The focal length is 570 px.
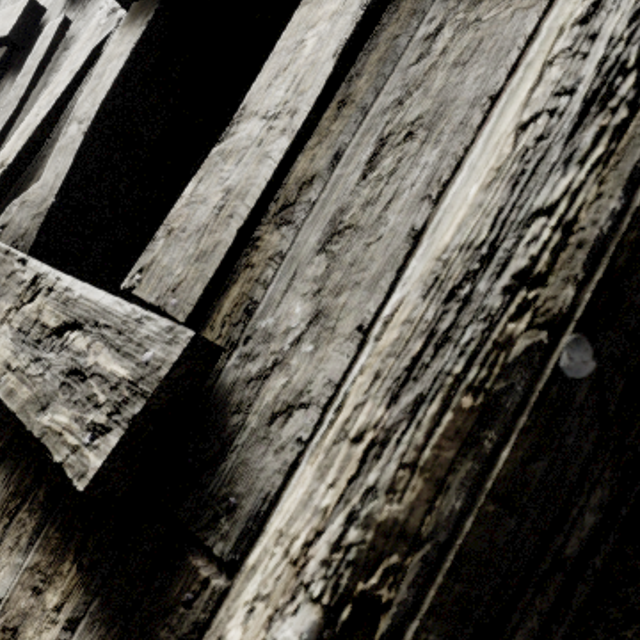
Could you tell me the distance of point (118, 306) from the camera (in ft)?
3.51

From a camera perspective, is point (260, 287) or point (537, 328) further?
point (260, 287)

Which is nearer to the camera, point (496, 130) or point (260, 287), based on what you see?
point (496, 130)

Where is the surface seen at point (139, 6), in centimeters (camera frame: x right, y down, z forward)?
(-59, -100, 191)

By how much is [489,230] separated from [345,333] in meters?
0.23

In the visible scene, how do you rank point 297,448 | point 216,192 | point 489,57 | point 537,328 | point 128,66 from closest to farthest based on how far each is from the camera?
point 537,328
point 297,448
point 489,57
point 216,192
point 128,66

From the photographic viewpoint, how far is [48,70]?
2.35 meters

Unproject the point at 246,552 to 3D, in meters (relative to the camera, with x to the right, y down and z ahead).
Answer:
(-0.10, 0.32, 0.75)

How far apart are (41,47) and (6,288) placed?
5.03 feet

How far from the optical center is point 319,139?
3.64 feet

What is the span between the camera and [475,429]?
675mm

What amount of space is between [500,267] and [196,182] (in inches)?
27.8

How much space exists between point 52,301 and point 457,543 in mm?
989

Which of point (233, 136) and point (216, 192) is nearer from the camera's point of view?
point (216, 192)

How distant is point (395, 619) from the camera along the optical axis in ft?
2.00

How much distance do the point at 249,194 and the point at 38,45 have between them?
2020mm

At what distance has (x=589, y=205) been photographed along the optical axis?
747 millimetres

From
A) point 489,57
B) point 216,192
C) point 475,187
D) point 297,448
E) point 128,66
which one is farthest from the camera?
point 128,66

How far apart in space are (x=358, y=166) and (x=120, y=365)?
530 mm

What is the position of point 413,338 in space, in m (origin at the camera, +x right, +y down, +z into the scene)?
(0.11, 0.03, 0.75)

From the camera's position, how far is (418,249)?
851mm

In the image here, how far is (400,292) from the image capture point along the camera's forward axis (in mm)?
831

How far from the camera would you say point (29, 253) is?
1.66 metres
